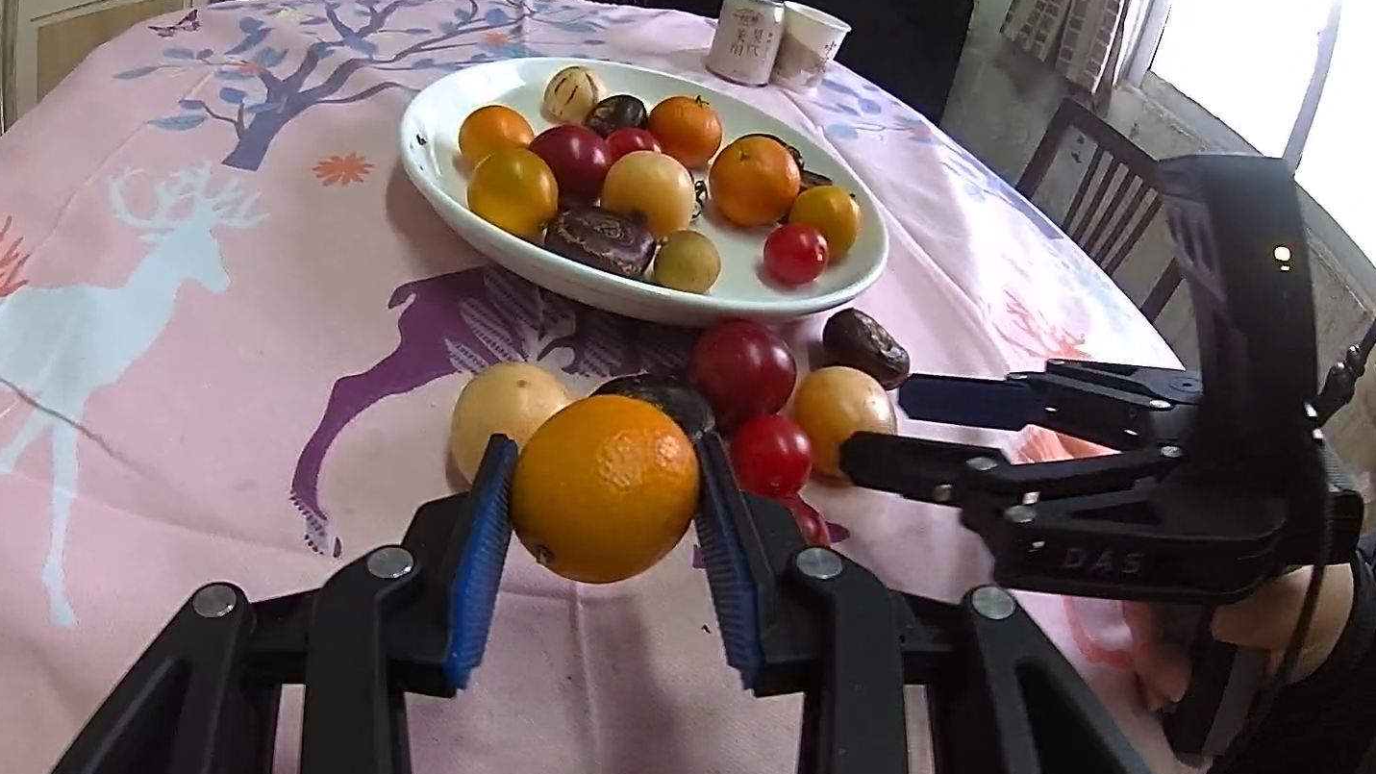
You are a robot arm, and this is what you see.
Prompt: With two side-by-side cameras at this spot, which would have the bigger pixel offset between views: the yellow round fruit at <608, 482> or the pale yellow fruit at <512, 400>?
Response: the yellow round fruit

Prompt: Is it untrue that the pale yellow fruit at <512, 400> is not right of the paper cup at <811, 35>?
Response: no

Prompt: To tow the pale yellow fruit at <512, 400> over to the paper cup at <811, 35>, which way should the robot drag it, right or left?
Response: right

